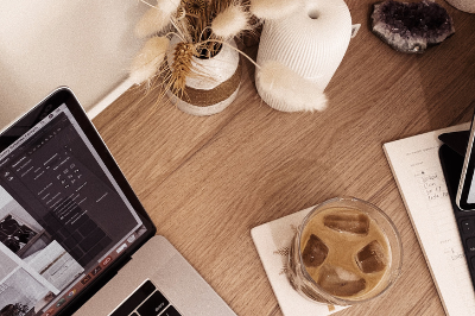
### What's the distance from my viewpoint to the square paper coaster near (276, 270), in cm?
67.7cm.

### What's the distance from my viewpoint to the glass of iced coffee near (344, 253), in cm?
65.2cm.

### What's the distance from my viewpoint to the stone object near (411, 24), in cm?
73.3cm.

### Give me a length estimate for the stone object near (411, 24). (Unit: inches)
3.2in.

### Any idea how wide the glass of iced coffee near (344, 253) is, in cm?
9.3cm.

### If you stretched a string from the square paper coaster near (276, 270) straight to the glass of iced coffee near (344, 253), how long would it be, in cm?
6.6cm.

